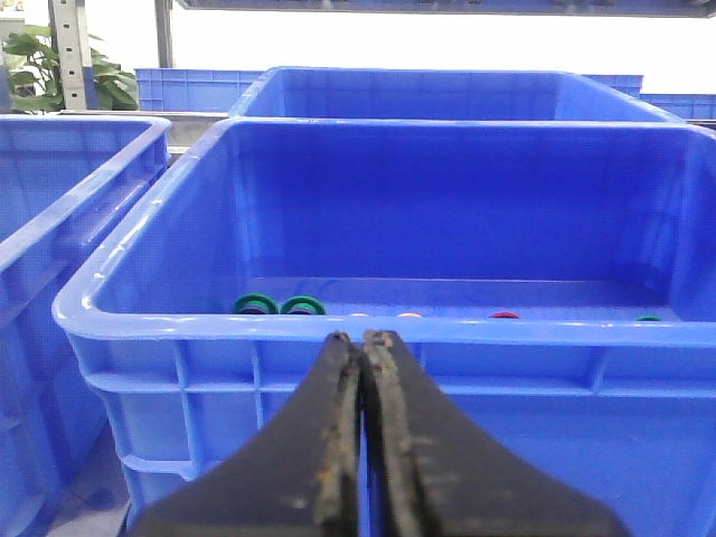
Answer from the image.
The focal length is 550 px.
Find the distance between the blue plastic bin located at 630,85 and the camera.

149.8cm

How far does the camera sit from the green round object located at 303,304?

44.8cm

